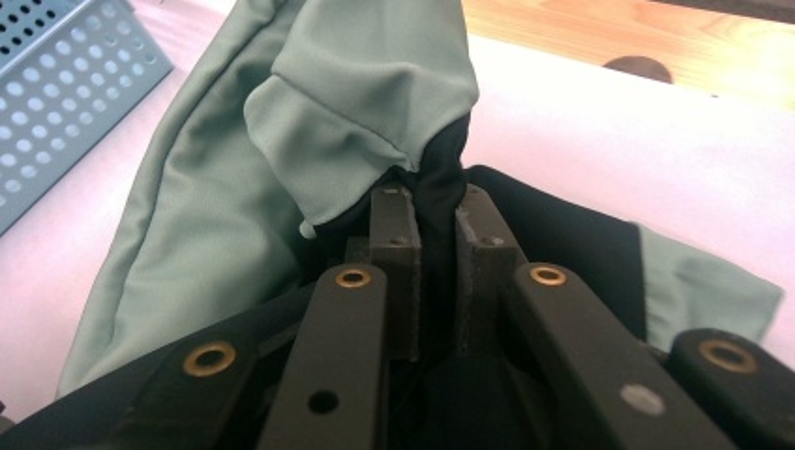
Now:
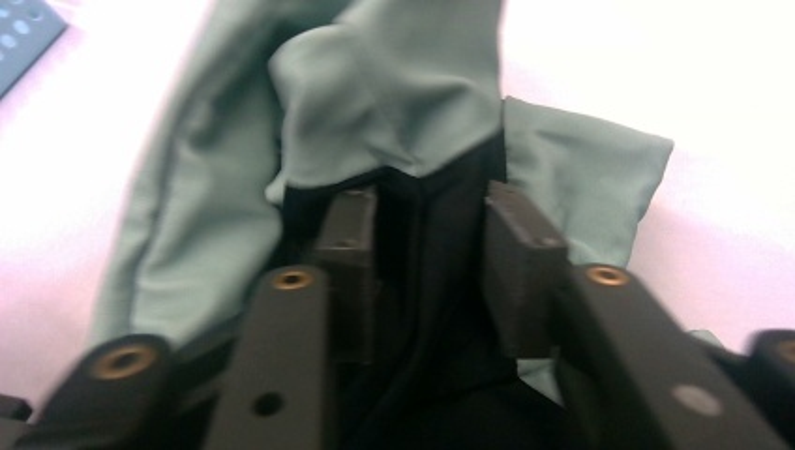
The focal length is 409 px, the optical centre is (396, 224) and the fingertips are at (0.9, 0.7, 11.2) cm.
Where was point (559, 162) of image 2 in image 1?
[690, 300]
